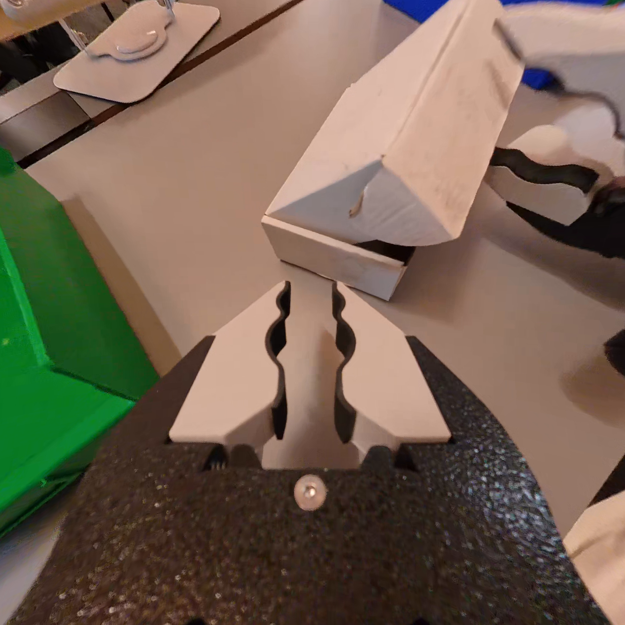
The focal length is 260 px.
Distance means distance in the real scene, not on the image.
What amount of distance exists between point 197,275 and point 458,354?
0.23 m

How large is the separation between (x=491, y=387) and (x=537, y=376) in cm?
3.3

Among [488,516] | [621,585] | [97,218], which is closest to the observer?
[488,516]

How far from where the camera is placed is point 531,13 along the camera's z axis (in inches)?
4.63

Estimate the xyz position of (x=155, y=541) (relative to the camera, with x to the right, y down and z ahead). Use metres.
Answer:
(-0.026, 0.038, 0.044)

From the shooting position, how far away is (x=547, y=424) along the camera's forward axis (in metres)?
0.17

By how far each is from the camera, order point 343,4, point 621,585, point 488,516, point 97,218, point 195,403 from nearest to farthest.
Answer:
point 488,516 < point 195,403 < point 621,585 < point 97,218 < point 343,4

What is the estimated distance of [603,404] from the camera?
17.4 centimetres

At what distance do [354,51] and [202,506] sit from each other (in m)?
0.47

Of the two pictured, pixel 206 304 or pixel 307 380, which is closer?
pixel 307 380

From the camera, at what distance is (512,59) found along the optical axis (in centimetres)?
13.2

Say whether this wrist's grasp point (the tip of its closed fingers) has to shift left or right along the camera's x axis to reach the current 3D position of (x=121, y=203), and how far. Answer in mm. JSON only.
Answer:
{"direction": "left", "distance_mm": 204}

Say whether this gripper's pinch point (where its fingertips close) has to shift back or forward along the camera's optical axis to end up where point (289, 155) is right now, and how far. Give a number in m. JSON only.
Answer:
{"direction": "forward", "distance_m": 0.129}

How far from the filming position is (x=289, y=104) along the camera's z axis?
0.31 meters

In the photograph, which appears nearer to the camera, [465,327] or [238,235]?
[465,327]

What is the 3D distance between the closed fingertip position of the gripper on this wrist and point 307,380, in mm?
79

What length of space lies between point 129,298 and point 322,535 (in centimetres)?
25.9

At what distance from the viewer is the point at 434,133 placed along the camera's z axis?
112mm

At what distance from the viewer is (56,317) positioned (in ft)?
0.44

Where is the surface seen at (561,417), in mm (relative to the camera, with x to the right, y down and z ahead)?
(164, 70, 173)

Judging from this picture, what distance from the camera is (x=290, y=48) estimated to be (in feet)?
1.15

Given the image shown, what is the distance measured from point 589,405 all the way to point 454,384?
0.18 metres

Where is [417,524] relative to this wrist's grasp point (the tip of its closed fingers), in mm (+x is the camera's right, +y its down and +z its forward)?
(18, 52, -107)

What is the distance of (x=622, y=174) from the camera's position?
0.23 metres

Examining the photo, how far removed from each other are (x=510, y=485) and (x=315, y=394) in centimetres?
14.6

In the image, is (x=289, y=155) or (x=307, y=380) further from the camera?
(x=289, y=155)

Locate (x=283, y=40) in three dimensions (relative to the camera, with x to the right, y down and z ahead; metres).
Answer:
(-0.040, -0.372, 0.358)
